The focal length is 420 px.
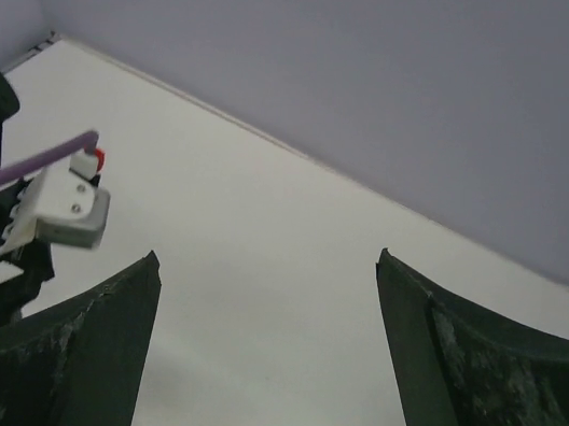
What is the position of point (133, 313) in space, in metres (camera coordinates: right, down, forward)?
(-0.044, 0.029, 0.123)

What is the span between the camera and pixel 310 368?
0.579m

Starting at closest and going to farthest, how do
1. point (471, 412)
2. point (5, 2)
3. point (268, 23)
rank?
point (471, 412)
point (268, 23)
point (5, 2)

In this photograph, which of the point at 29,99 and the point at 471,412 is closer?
the point at 471,412

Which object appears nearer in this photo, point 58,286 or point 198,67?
point 58,286

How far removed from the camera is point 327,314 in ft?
2.054

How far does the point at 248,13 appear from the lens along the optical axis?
643mm

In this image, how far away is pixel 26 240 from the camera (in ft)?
0.895

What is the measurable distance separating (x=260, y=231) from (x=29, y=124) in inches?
17.77

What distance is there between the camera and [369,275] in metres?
0.674

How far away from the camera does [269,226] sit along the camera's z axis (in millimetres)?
695

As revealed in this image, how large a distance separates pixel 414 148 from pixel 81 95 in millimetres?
616

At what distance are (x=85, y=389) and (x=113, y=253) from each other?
57.1cm

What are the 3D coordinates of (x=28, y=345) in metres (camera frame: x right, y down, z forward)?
(-0.047, 0.025, 0.077)

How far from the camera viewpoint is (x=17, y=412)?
2.79 inches

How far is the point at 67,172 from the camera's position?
0.947 feet

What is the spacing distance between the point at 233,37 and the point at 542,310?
2.222 ft

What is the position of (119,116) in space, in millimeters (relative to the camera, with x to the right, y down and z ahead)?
(-305, -178, 777)

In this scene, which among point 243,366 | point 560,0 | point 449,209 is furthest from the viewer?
point 449,209

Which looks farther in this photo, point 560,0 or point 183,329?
point 183,329

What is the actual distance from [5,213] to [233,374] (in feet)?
1.178

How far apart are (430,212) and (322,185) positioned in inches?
7.83

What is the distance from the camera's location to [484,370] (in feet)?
0.231
